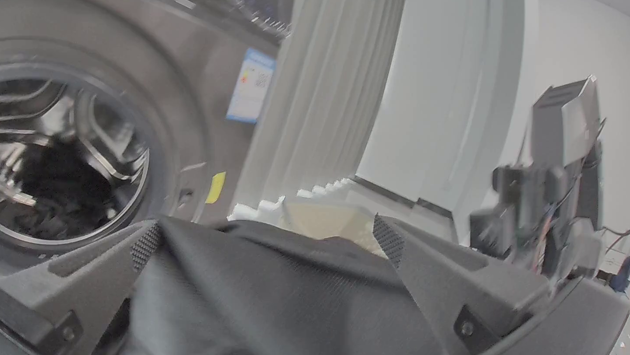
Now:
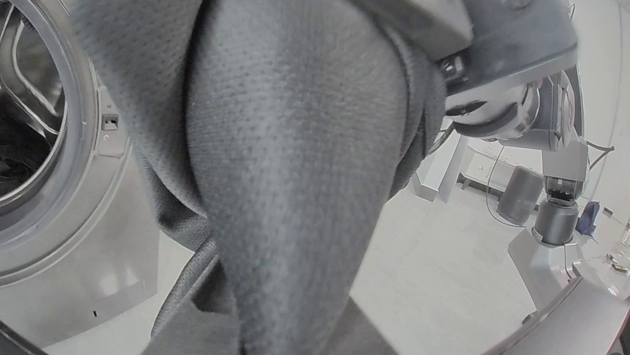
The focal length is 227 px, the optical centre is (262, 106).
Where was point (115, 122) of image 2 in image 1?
[190, 195]
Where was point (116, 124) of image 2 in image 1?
[189, 197]
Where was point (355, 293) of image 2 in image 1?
hidden
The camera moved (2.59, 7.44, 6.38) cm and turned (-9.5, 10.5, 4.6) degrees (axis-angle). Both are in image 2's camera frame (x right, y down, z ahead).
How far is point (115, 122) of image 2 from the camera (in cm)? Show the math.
Same point in image 1: (190, 195)
Lens distortion: too large to triangulate
Depth by eye ≈ 26.3 cm
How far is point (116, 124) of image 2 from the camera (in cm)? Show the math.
Same point in image 1: (189, 197)
Lens distortion: too large to triangulate
Depth by eye ≈ 26.4 cm
